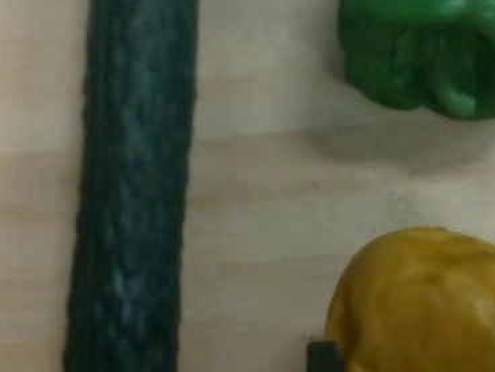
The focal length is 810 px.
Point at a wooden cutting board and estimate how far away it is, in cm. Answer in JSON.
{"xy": [286, 208], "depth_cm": 28.8}
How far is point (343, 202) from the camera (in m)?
0.286
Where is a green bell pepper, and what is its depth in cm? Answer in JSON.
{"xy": [446, 6], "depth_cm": 23.2}
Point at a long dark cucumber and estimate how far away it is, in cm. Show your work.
Position in the image: (131, 220)
Edge pixels: (76, 223), (183, 230)
Size in the image = √((183 − 76)² + (230 − 223)²) = 107 px
Real size ≈ 3.4 cm
Depth = focal length × real size / size in the image = 810 × 3.4 / 107 = 25.7 cm
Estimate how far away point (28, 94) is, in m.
0.312
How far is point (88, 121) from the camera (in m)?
0.269
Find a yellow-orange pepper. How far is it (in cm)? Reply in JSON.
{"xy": [439, 360], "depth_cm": 16.5}
